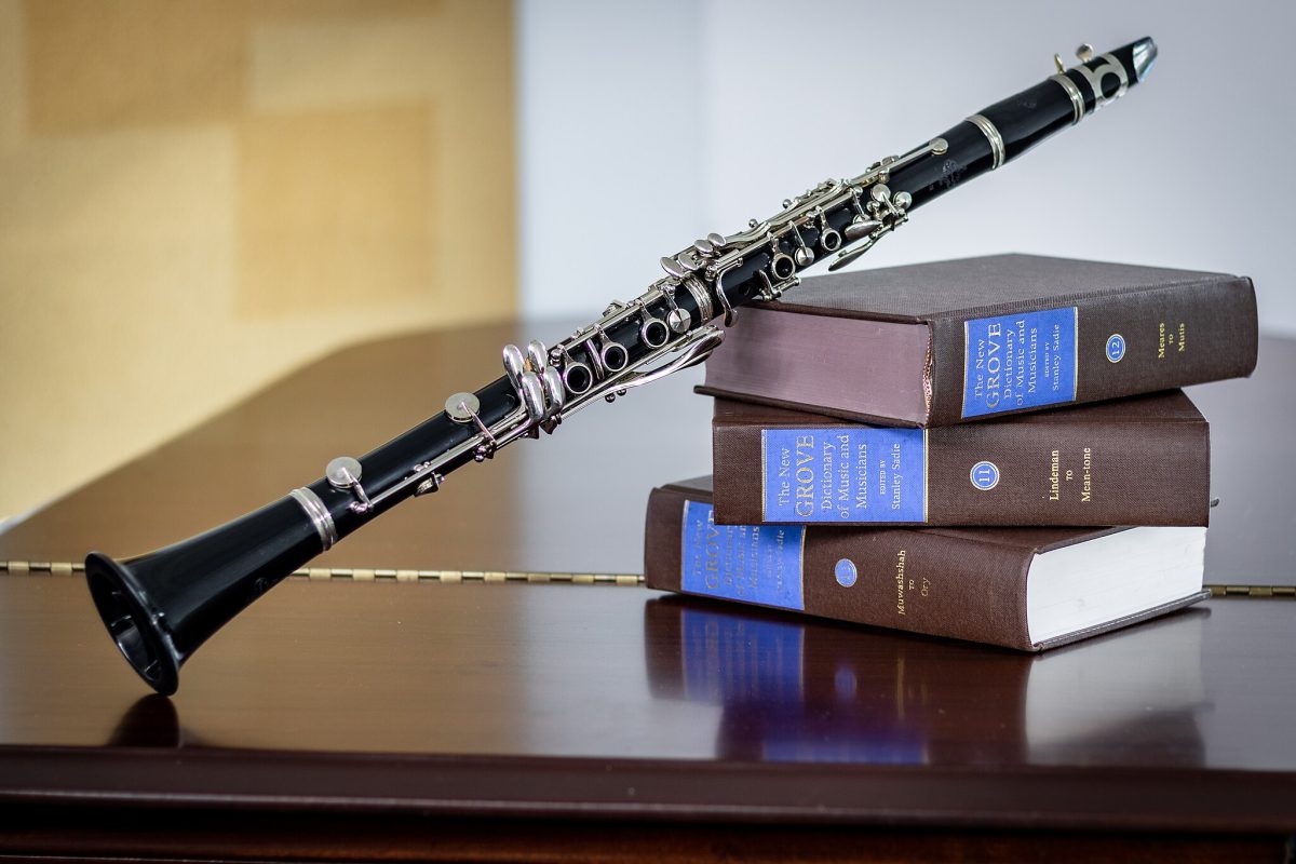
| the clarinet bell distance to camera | 40 in |
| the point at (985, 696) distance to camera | 41 in |
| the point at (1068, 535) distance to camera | 44 in |
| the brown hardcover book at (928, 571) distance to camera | 43 in |
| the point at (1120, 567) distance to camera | 44 in |
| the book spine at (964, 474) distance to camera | 44 in |
